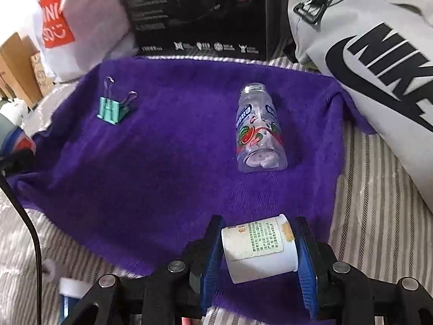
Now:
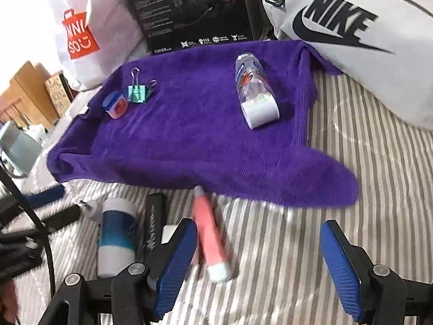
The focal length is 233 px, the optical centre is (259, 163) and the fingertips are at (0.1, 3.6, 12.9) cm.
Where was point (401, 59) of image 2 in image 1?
out of view
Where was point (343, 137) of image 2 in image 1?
[366, 237]
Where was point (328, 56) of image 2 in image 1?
[367, 111]
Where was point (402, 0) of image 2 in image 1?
out of view
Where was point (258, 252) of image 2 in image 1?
out of view
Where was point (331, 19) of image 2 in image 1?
[388, 69]
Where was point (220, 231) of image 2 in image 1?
out of view
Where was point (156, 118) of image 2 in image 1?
[128, 154]
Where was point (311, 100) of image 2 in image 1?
[335, 174]
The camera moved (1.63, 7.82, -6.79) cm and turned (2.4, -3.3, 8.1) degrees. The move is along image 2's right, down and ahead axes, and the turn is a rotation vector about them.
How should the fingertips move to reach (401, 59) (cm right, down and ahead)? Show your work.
Same point in image 1: out of view, so can't triangulate
Estimated depth ~ 17.2 cm
Right of the camera ~ 13.2 cm
Down from the camera ~ -9.7 cm
Offset = (right, down, depth) - fingertips = (13.2, -9.7, 17.2) - (0.1, 3.6, 12.9) = (13.1, -13.3, 4.3) cm
Is that point where the fingertips would close? no
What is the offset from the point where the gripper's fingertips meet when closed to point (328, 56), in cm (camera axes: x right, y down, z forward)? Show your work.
Same point in image 1: (367, 111)
Lens distortion: too large to triangulate
Estimated depth ~ 25.1 cm
Right of the camera ~ 8.4 cm
Down from the camera ~ -12.9 cm
Offset = (right, down, depth) - fingertips = (8.4, -12.9, 25.1) - (0.1, 3.6, 12.9) = (8.3, -16.5, 12.2) cm
Is that point where the fingertips would close? no
